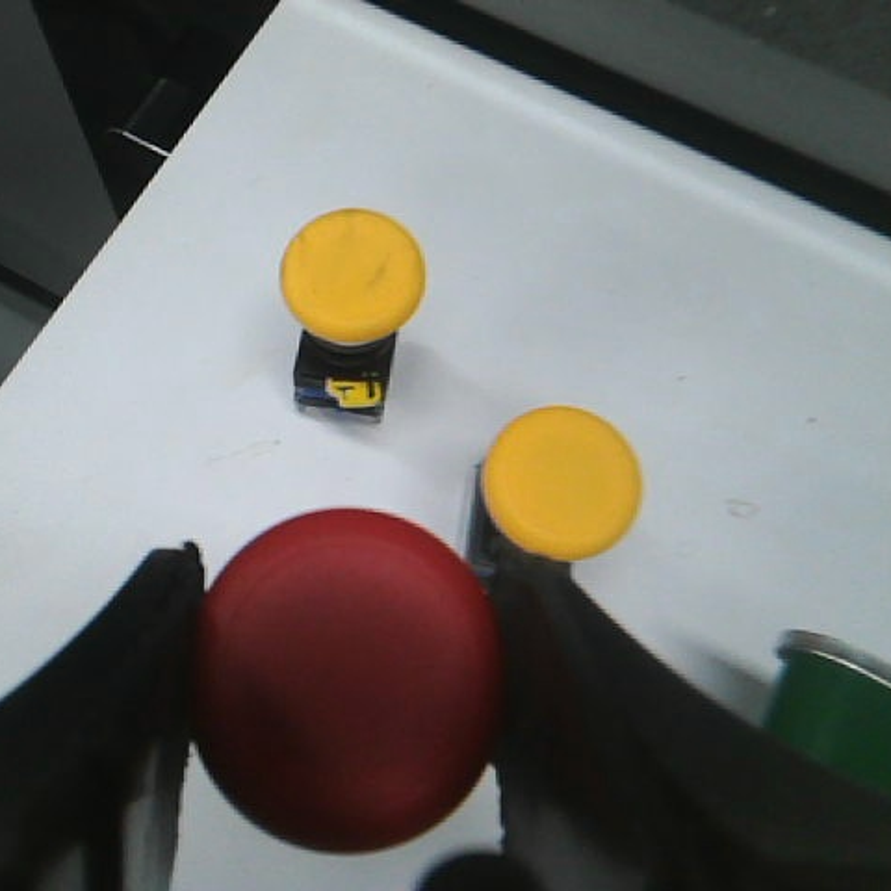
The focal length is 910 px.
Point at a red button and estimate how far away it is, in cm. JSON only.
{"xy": [351, 658], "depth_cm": 10.9}
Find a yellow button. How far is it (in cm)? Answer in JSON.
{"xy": [351, 273], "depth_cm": 23.5}
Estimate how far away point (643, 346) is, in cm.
31.2
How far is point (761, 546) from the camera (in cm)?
29.0
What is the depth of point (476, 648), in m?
0.111
